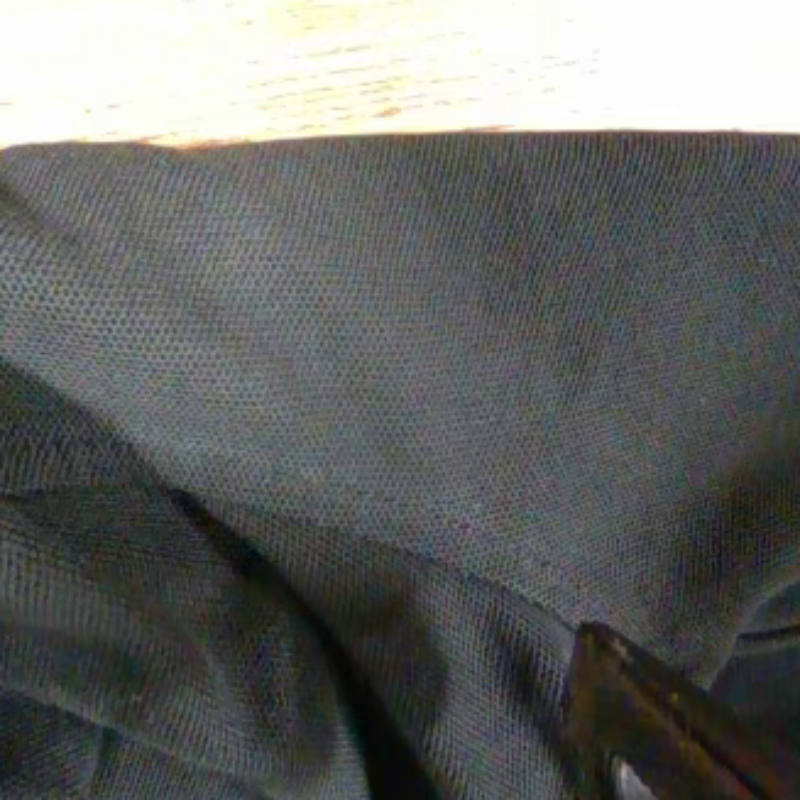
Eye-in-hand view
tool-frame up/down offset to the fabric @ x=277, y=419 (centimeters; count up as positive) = 1.3
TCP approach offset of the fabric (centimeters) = 3.6
